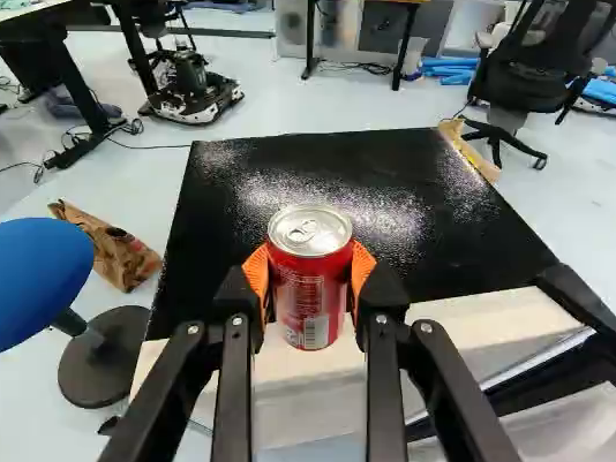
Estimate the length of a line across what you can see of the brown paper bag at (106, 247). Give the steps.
True span ≈ 44.6 cm
Edge pixels: (51, 204), (147, 279)
Span in the image = √((147 − 51)² + (279 − 204)²) = 122 px
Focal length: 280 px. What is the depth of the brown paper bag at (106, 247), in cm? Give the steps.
Depth = focal length × true span / span in the image = 280 × 44.6 / 122 = 102.4 cm
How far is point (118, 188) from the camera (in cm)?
155.0
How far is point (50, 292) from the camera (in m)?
0.507
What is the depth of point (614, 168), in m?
1.824
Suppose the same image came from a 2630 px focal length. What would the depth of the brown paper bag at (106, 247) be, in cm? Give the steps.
Depth = focal length × true span / span in the image = 2630 × 44.6 / 122 = 961.5 cm
